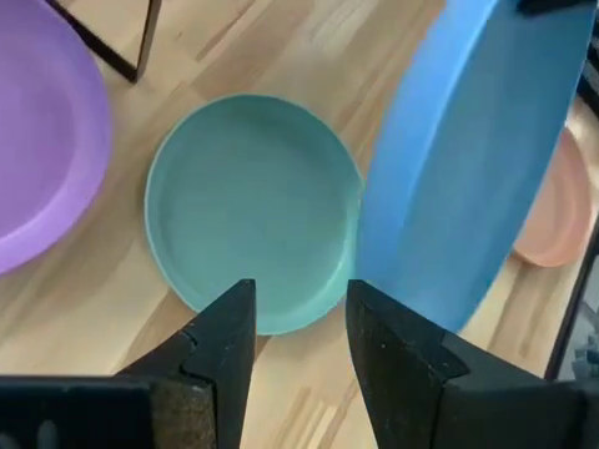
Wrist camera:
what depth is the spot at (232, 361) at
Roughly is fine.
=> 3 inches.
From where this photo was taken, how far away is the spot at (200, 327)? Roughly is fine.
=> 3 inches.
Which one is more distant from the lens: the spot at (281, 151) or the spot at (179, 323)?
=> The spot at (281, 151).
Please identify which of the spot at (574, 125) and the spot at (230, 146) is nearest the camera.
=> The spot at (230, 146).
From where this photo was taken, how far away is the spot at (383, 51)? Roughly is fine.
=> 16 inches.
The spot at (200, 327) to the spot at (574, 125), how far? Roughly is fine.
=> 25 inches.
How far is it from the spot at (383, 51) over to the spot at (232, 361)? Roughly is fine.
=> 16 inches.
